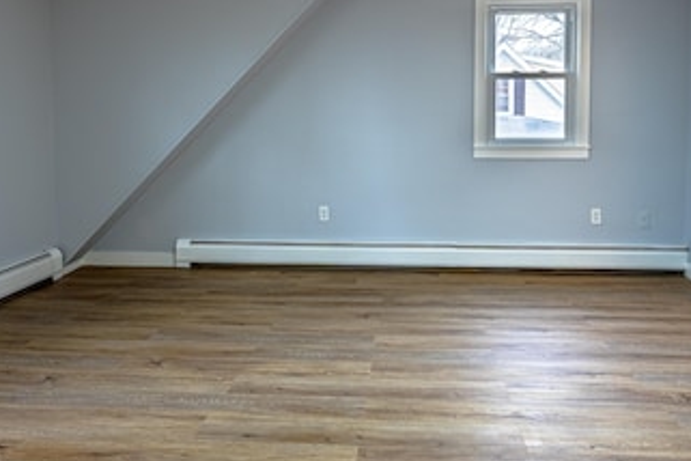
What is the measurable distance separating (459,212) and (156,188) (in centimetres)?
235

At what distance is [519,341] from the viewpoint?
3013 millimetres

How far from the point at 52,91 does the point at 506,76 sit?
3.39 metres

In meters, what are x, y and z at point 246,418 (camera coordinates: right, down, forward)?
(-0.37, 0.70, 2.33)

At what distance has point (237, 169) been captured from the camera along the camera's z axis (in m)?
4.38

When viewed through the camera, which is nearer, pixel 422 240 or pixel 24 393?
pixel 24 393

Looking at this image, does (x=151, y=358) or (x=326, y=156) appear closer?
(x=151, y=358)

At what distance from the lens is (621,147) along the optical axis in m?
4.07

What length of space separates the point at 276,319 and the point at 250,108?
171 centimetres

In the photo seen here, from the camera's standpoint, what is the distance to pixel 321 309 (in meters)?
3.56

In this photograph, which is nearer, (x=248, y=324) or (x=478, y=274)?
(x=248, y=324)

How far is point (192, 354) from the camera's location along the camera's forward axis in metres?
2.96

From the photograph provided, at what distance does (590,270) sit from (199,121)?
3.08m

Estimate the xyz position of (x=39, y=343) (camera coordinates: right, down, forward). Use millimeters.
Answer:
(-1576, 556, 3138)

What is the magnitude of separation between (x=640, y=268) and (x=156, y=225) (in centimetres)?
368

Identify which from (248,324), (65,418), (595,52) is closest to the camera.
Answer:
(65,418)

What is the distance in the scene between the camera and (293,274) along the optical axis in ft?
14.1

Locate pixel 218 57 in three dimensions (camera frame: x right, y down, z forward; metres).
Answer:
(-0.91, -1.26, 3.96)

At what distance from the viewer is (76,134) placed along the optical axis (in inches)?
168

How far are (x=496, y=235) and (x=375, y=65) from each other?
158 cm

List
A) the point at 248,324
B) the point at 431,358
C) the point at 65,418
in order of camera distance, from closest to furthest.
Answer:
the point at 65,418 → the point at 431,358 → the point at 248,324

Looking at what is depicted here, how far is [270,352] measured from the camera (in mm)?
2964

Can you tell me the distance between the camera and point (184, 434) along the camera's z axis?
224 cm
